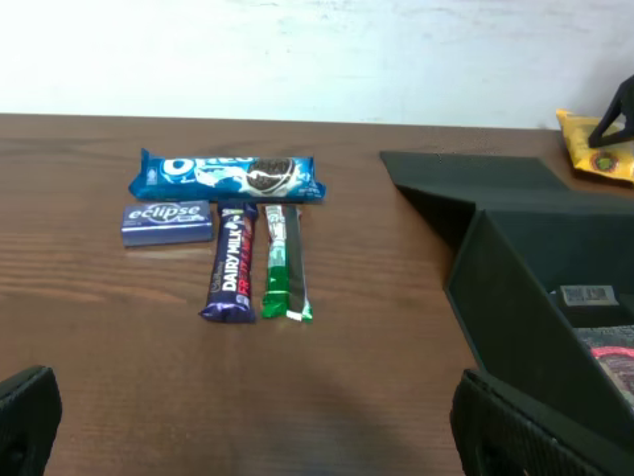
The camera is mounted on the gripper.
**Question:** tcp to the blue Oreo pack at <251, 179> along the approach axis, how far
A rough figure will do.
**Answer:** ~32 centimetres

